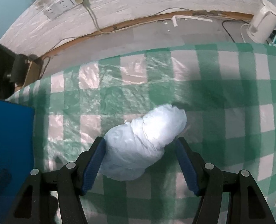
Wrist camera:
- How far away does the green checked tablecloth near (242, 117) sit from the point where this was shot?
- 12.3 cm
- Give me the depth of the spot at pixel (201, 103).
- 13.3 cm
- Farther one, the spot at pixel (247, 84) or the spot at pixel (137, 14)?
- The spot at pixel (137, 14)
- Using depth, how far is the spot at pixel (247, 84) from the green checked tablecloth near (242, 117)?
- 4.3 cm
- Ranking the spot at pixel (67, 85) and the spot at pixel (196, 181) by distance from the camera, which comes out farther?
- The spot at pixel (67, 85)
